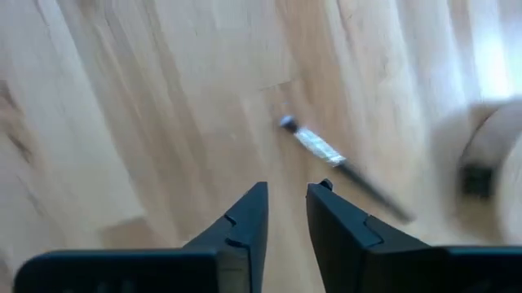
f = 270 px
fingertip-to-silver ferrule near 317,148 distance: 9.4 centimetres
